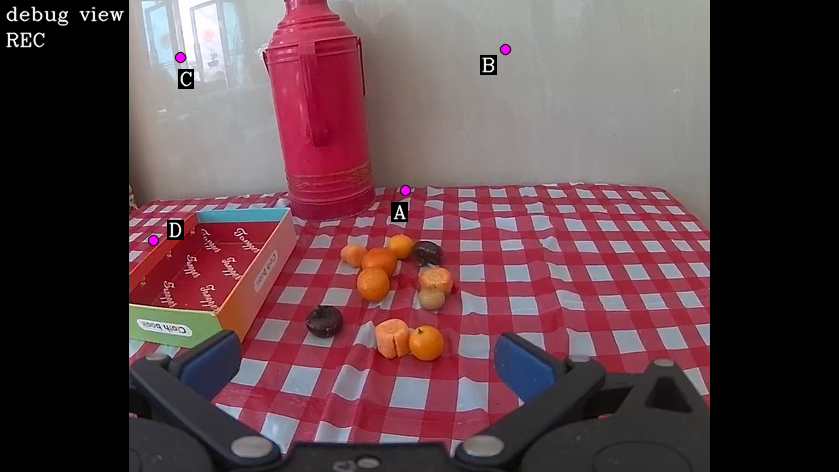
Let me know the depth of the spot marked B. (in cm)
Approximately 61.7 cm

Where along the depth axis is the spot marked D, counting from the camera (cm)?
Approximately 57.1 cm

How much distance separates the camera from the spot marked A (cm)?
Approximately 70.1 cm

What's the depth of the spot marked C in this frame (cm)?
Approximately 63.3 cm

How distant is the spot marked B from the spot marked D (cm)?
Approximately 70.1 cm

